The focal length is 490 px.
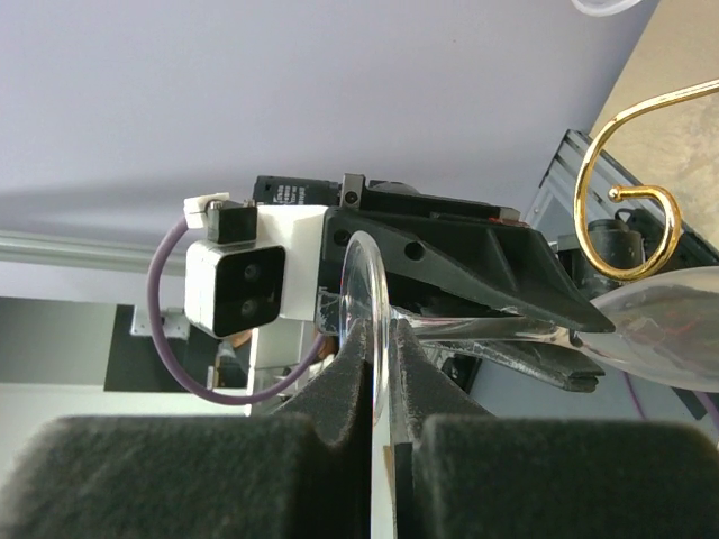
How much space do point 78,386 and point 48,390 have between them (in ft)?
0.498

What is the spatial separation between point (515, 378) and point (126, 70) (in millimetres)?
692

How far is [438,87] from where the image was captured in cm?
63.1

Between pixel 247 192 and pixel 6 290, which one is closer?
pixel 247 192

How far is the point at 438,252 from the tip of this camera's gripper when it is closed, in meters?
0.061

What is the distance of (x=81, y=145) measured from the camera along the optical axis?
626mm

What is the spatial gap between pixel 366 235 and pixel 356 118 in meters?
0.475

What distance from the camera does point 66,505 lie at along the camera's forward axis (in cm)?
3.2

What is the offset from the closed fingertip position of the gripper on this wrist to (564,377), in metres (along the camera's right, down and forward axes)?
(0.068, 0.022, 0.024)

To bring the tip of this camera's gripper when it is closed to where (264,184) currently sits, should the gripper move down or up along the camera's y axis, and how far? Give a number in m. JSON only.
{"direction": "up", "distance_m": 0.069}

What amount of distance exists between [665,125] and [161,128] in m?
0.604

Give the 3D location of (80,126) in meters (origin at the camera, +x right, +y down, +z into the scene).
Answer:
(-0.338, -0.173, 0.610)

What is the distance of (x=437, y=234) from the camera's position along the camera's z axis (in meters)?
0.215

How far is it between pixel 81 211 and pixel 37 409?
2810mm

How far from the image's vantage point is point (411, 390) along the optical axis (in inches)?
3.47

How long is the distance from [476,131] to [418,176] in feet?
0.341

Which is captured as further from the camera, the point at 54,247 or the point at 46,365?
the point at 46,365

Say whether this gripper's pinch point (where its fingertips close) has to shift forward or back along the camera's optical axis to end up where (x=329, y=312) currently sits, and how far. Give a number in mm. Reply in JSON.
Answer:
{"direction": "forward", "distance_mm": 79}

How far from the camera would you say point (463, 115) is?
66.0 centimetres

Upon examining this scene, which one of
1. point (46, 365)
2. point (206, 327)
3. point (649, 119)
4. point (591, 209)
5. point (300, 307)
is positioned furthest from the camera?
point (46, 365)

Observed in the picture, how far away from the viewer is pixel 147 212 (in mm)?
698

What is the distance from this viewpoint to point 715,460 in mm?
31

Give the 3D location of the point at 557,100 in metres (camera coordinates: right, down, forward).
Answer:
(0.276, -0.235, 0.664)

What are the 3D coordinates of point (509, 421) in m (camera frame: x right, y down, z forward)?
(0.011, 0.011, 0.034)

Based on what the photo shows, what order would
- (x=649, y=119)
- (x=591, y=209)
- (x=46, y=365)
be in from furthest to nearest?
1. (x=46, y=365)
2. (x=591, y=209)
3. (x=649, y=119)

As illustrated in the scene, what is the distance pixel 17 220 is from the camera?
68.1 centimetres

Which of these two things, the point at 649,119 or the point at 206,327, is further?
the point at 649,119
